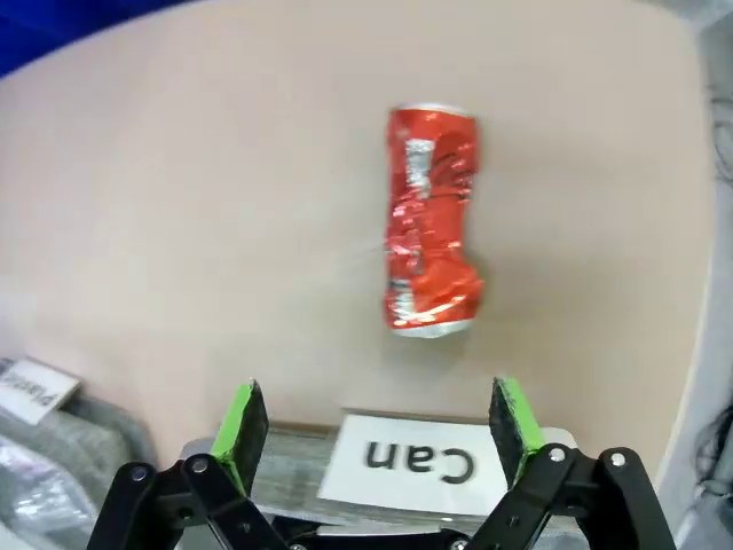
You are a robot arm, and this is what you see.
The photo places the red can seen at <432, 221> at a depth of 22.2 cm.
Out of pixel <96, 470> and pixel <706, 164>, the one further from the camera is pixel <96, 470>.
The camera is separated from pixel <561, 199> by 23.8 cm.
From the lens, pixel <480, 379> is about 26.5 cm away.
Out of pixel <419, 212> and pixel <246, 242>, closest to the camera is pixel <419, 212>.
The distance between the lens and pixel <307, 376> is 28.9 cm.
